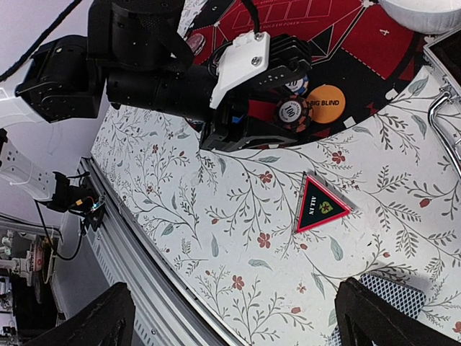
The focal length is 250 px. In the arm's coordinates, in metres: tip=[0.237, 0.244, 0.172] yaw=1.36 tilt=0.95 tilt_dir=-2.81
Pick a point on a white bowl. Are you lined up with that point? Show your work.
White bowl: at (410, 14)
Going straight down, the gripper lands at: (332, 266)
Gap right in the image ≈ 0.144 m
Gap up in the image ≈ 0.209 m
Image right, in the arm's axes = (cos(yaw), sin(yaw)) = (cos(1.36), sin(1.36)) = (0.209, 0.978)
Image up, in the arm's axes = (-sin(yaw), cos(yaw)) = (-0.978, 0.209)
Move = gap right × image right + gap up × image up = 0.144 × (0.209, 0.978) + 0.209 × (-0.978, 0.209) = (-0.174, 0.185) m
New position = tip + move = (0.237, 0.244) + (-0.174, 0.185) = (0.063, 0.429) m
Distance to move = √((-0.174)² + 0.185²) = 0.254 m
Lined up (within 0.02 m)? 0.254 ≥ 0.02, so no
